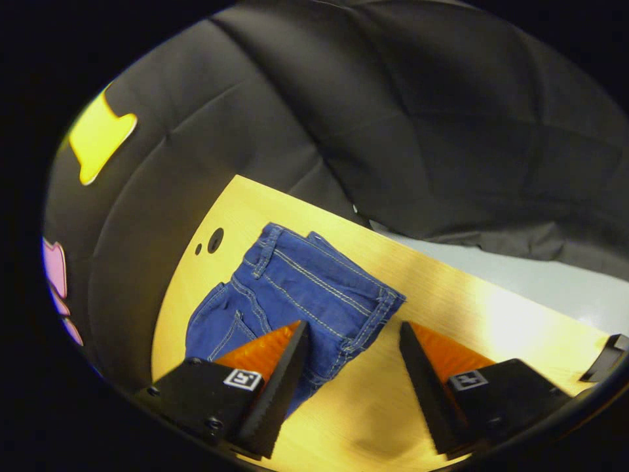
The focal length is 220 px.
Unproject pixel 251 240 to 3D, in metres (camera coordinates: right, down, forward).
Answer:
(-0.086, 0.007, 0.280)

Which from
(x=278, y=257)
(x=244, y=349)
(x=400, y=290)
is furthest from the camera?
(x=278, y=257)

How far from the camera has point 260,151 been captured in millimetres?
472

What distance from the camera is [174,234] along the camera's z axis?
39.0cm

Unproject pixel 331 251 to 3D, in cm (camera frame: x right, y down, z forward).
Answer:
(1.5, 1.6, 18.5)

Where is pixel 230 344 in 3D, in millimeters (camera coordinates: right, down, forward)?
(-98, 130, 188)

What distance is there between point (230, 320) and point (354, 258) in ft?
0.53

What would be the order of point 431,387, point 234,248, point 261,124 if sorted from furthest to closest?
point 261,124, point 234,248, point 431,387

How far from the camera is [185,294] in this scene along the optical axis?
340 millimetres

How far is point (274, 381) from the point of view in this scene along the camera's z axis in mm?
75

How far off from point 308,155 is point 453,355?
0.57 m

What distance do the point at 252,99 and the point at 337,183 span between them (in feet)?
1.27

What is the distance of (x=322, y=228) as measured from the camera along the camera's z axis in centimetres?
21.5

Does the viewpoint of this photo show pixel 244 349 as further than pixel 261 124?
No

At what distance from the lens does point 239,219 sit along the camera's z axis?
1.098 ft

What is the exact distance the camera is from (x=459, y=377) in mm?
53

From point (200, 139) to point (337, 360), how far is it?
49.0cm

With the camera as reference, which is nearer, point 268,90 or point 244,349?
point 244,349

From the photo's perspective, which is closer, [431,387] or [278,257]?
[431,387]

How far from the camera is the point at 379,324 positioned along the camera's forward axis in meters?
0.14

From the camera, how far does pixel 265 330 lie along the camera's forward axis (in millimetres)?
177

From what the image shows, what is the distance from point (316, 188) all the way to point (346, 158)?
0.14 metres

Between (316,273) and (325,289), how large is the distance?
0.76 inches
